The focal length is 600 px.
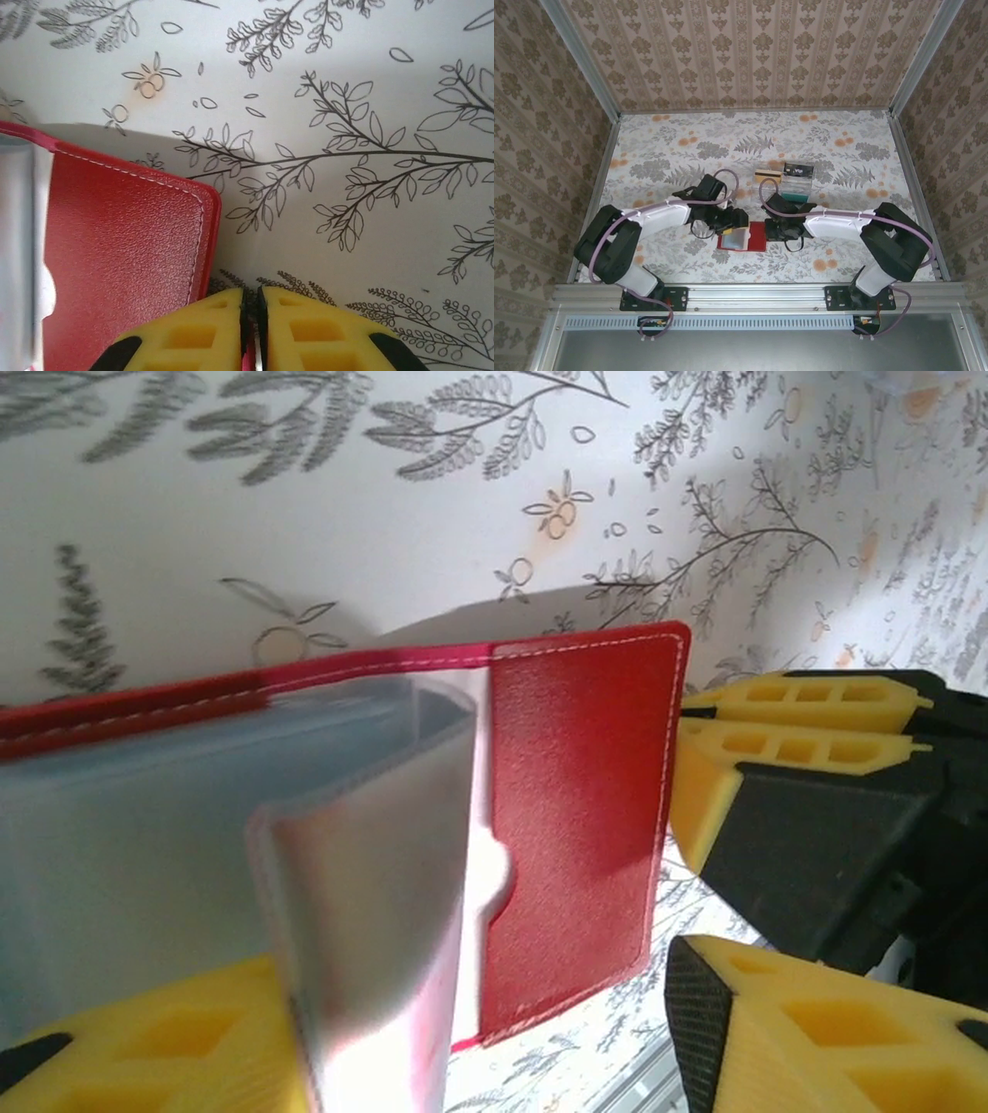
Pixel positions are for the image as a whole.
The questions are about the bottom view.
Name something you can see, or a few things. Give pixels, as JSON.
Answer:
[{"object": "clear sleeve", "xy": [370, 882]}]

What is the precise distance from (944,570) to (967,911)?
25.7 centimetres

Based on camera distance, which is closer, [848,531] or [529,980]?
[529,980]

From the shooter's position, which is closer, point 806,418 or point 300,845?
point 300,845

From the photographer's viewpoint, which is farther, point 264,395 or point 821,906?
point 821,906

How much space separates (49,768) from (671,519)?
0.14 m

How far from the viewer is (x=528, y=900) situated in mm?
145

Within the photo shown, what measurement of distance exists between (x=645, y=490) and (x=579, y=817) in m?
0.08

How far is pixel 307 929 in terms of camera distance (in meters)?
0.07

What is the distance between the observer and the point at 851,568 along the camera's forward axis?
23.2 cm

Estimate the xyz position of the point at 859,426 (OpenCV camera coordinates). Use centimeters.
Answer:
(12.0, -10.6, 19.9)

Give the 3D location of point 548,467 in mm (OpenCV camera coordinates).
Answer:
(10, -55, 120)

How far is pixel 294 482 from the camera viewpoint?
0.09 metres

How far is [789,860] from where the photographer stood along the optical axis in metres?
0.14

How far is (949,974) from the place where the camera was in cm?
12.4

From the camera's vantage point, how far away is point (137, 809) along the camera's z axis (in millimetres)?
85

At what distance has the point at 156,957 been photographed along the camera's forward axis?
0.09 metres

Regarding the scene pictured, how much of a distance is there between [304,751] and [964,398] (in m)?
0.31
